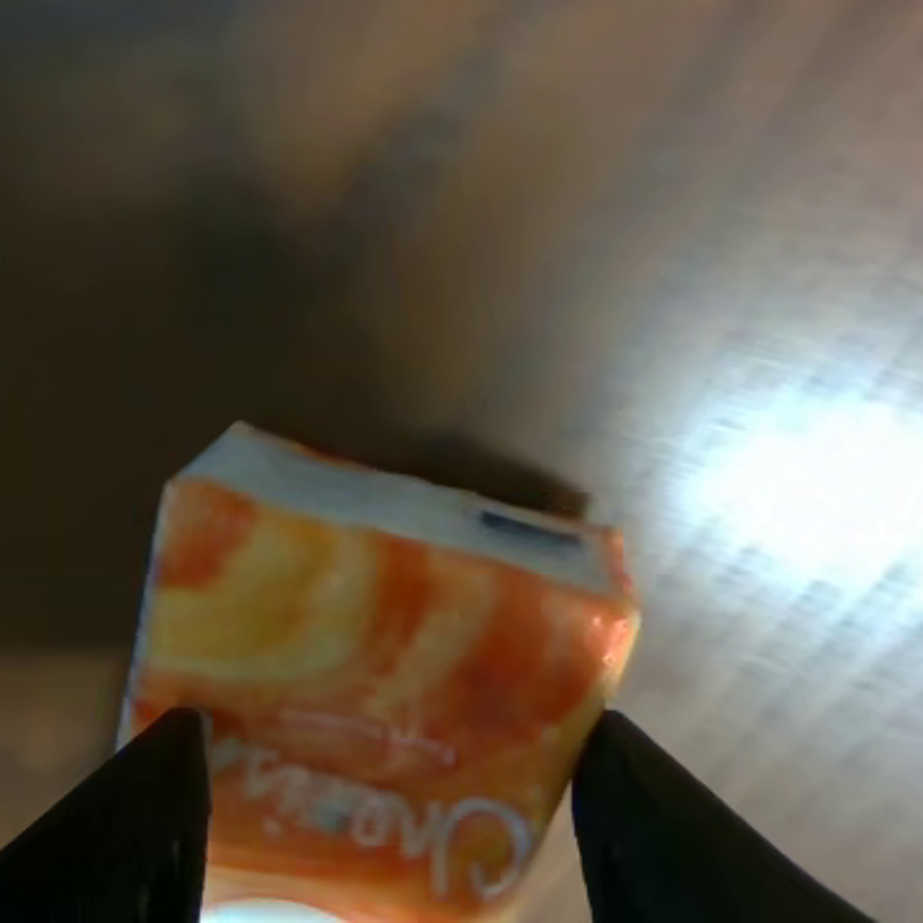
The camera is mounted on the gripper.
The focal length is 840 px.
Operator here: in the gripper camera, should I jog up or down to aim at the orange snack packet? Tell me briefly. Up, in the image.
